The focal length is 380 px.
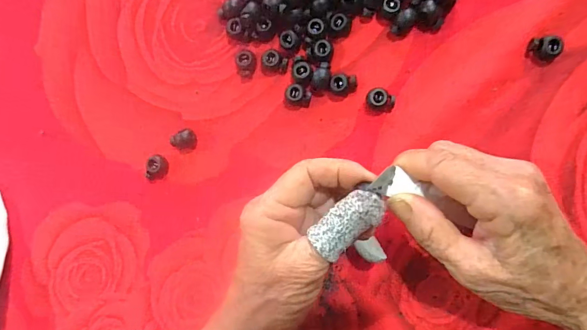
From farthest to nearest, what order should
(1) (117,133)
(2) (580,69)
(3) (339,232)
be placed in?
(1) (117,133) > (2) (580,69) > (3) (339,232)

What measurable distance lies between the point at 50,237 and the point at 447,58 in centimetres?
32.4

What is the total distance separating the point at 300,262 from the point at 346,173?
2.22 inches

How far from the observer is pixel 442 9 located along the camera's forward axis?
0.840 feet

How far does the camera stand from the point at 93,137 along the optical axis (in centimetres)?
29.9

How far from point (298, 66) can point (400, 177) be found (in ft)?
0.363

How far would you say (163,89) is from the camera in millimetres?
294

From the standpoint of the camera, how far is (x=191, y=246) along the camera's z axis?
0.947ft

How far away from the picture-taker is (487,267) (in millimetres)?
189

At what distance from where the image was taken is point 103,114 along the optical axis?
299mm

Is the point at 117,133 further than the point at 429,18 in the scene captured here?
Yes

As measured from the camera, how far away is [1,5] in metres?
0.313

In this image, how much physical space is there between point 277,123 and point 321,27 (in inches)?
2.96

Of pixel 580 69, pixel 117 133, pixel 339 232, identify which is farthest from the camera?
pixel 117 133

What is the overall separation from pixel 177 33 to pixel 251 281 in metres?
0.196

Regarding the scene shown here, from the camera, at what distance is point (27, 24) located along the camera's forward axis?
311mm

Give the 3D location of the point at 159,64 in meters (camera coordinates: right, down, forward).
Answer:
(-0.103, -0.077, 0.296)

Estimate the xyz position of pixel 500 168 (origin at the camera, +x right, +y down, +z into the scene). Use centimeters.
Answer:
(10.7, 0.2, 19.9)

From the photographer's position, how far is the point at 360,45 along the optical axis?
27.3 centimetres

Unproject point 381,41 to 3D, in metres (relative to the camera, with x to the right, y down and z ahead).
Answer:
(0.062, -0.087, 0.270)

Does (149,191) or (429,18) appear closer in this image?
(429,18)

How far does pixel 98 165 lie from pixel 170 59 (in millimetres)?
100
